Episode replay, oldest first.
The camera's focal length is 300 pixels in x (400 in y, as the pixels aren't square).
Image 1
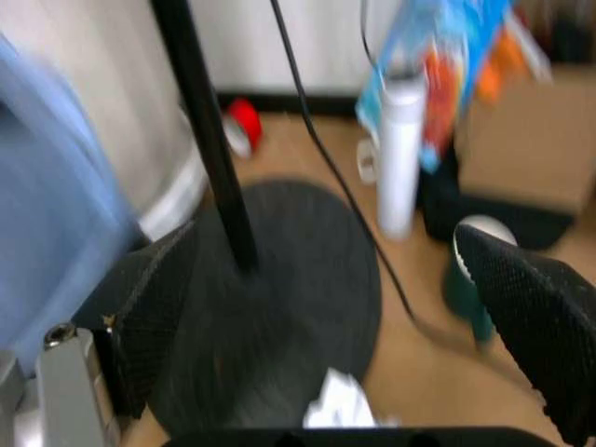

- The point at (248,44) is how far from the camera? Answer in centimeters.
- 74.7 centimetres
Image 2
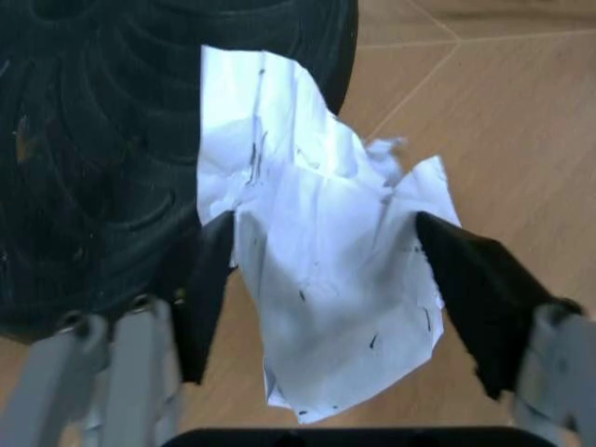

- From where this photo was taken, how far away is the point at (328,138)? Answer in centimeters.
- 15.4 centimetres
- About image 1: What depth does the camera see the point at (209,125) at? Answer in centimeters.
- 31.8 centimetres
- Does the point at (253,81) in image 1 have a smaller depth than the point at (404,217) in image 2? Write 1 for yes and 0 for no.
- 0
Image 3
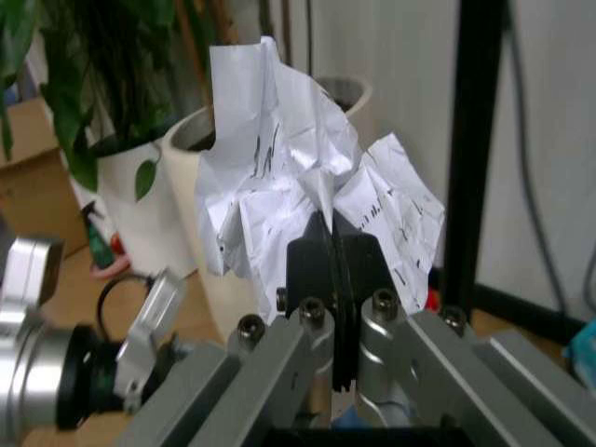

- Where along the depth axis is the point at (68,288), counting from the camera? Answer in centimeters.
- 133.0 centimetres
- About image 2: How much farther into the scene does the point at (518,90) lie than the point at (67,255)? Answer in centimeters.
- 2.8 centimetres
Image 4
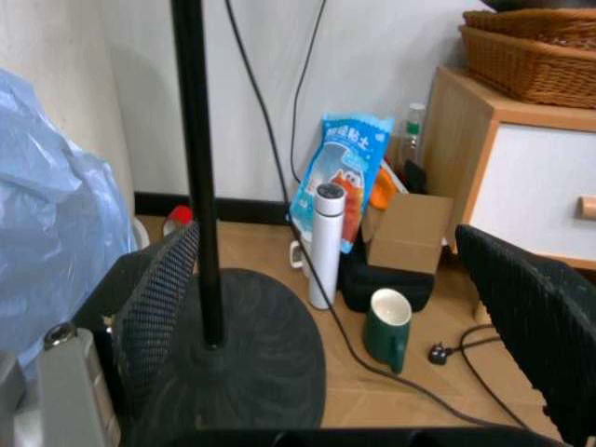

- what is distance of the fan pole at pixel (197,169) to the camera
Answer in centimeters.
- 41.5 centimetres
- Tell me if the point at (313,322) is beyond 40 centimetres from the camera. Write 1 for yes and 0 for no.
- 1
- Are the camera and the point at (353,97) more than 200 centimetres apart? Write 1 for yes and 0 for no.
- 0
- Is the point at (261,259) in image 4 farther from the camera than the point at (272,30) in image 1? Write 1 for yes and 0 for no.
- 1
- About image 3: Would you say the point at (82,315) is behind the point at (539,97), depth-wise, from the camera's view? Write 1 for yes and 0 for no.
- 1
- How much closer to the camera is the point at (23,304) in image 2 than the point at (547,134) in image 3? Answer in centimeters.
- 40.9 centimetres
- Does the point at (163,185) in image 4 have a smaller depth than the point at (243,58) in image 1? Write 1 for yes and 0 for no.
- 0
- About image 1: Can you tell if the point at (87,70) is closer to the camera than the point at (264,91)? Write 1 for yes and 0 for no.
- 1
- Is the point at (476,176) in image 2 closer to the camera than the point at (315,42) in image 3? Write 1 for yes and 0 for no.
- 1
